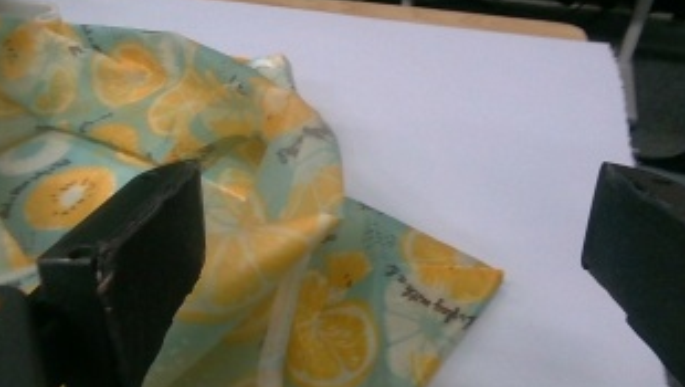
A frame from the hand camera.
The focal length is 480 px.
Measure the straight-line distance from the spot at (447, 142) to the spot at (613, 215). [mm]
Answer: 207
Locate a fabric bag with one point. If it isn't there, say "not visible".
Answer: (237, 246)
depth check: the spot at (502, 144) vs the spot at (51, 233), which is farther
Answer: spot at (502, 144)
